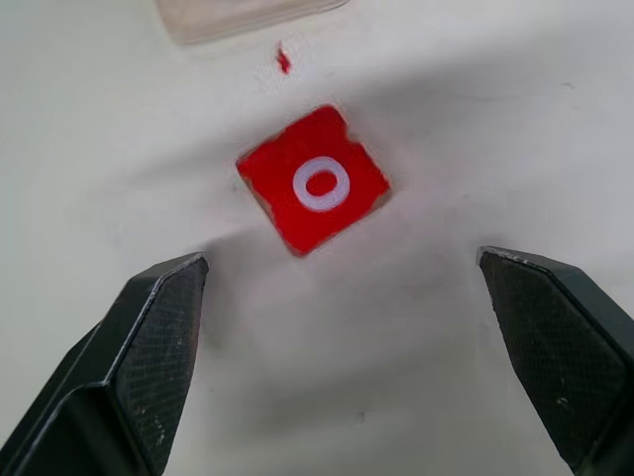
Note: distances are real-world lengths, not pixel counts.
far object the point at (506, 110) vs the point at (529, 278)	the point at (506, 110)
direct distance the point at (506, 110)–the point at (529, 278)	59 mm
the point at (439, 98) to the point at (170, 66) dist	81 mm
